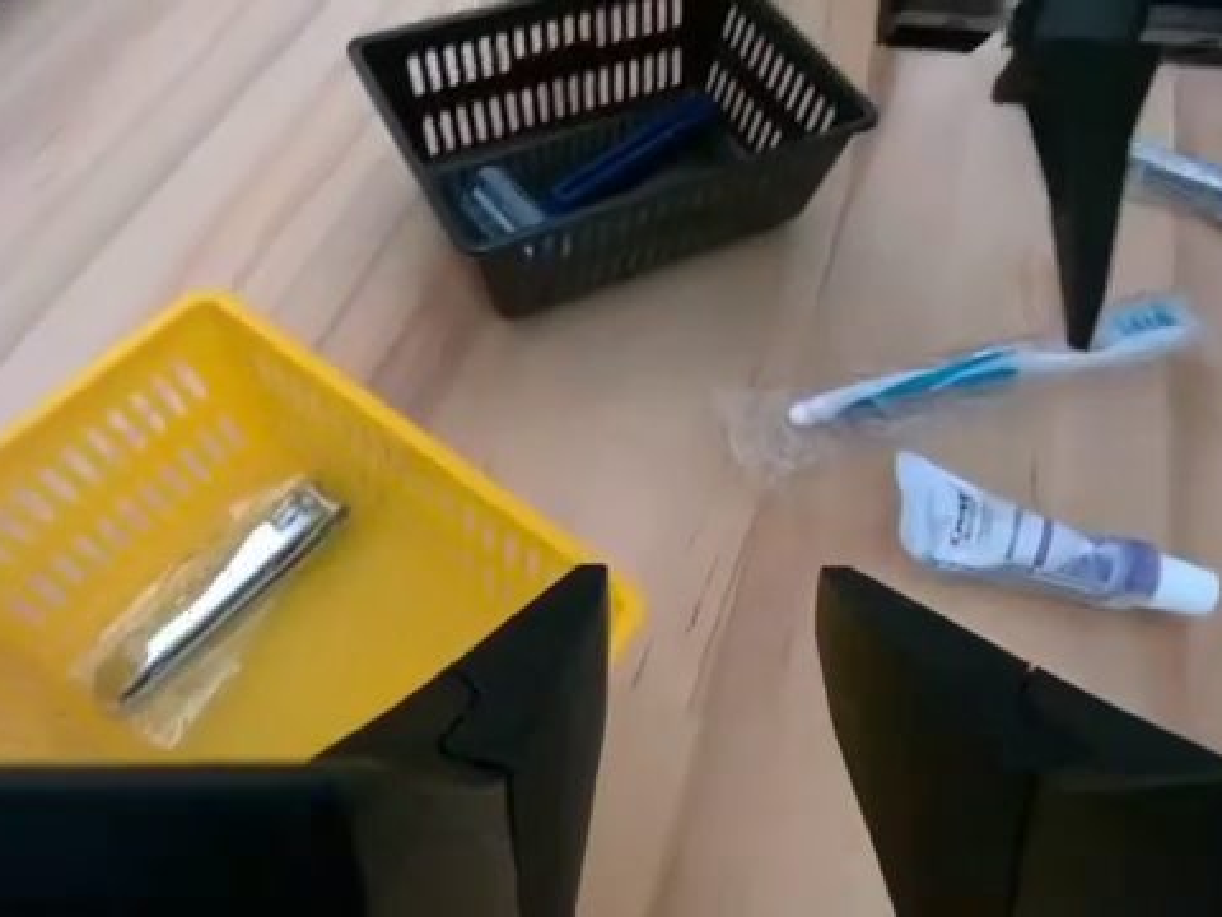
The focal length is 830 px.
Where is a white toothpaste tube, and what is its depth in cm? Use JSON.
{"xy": [973, 536], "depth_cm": 25.0}
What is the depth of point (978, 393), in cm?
29.3
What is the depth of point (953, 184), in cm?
34.7
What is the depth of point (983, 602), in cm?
25.5
